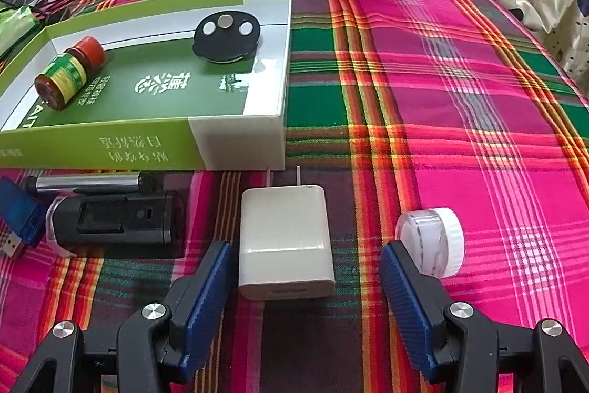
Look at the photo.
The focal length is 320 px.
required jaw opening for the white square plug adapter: 3.1 centimeters
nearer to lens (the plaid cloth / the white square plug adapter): the white square plug adapter
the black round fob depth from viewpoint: 20.0 centimeters
